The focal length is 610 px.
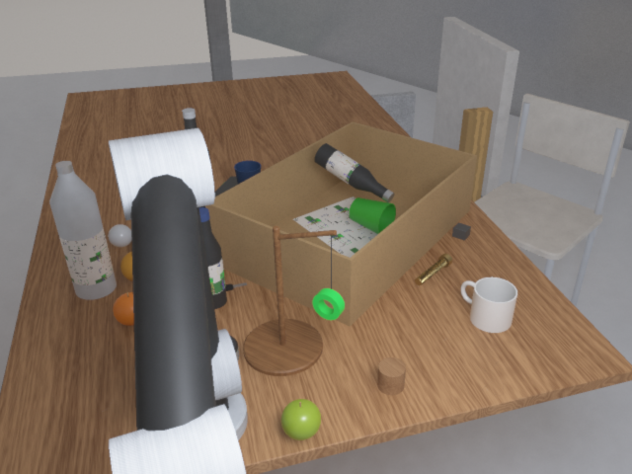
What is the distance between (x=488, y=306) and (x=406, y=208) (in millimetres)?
527

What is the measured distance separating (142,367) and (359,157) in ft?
4.16

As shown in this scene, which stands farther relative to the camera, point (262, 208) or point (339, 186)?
point (339, 186)

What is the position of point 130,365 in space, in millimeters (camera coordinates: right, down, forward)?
(-359, 250, 1215)

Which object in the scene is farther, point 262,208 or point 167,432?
point 262,208

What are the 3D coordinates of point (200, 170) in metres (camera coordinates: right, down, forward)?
(-0.152, -0.089, 0.824)

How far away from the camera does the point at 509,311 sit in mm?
1246

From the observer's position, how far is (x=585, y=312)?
257.3 centimetres

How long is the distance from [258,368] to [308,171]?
67.6 cm

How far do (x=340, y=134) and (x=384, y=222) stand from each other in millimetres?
318

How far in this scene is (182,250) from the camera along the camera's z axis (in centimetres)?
75.6

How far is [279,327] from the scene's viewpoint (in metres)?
1.21

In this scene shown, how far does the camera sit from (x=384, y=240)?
1.30 metres

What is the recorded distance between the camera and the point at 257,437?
106.0 centimetres

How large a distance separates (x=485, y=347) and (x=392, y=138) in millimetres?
728

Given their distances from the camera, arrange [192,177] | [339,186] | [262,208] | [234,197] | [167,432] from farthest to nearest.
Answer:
[339,186]
[262,208]
[234,197]
[192,177]
[167,432]

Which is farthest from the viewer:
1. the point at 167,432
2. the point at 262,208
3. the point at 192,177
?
the point at 262,208

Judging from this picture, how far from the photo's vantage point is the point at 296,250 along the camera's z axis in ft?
4.24

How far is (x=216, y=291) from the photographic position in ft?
4.38

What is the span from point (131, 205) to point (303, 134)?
4.600 feet

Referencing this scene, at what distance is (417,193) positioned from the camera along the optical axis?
1773 millimetres

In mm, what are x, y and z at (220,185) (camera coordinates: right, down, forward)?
(-283, -155, 1847)
